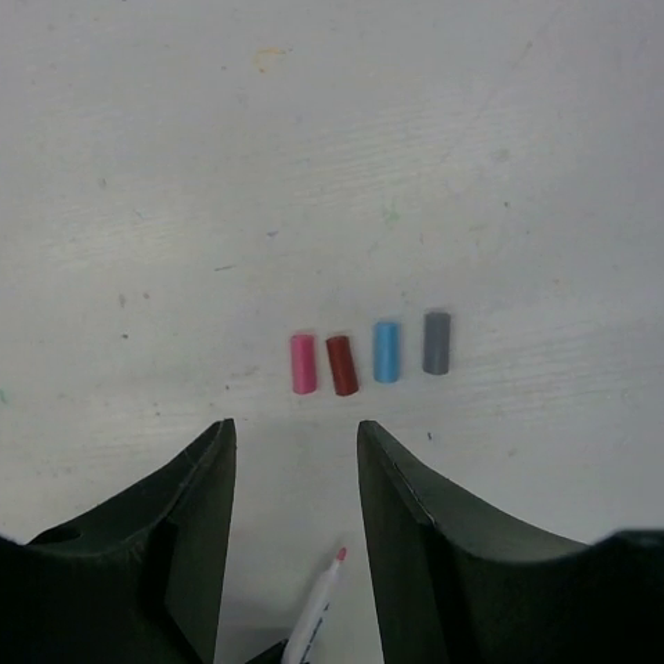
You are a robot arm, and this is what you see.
How much more forward travel do the fingers need to be level with the blue cap at x=386, y=335? Roughly is fine.
10 centimeters
Tell me the gap between the fingertips and the white pen. Roughly is fine.
23 centimeters
would 19 centimeters of forward travel leave the gripper short of the pink cap at x=303, y=345
no
After a 20 centimeters push forward along its pointing axis, is the end effector still shy of the grey cap at x=437, y=321?
no
Where does the grey cap at x=437, y=321 sit laterally compared with the fingertips? Roughly is fine.
right: 7 centimeters
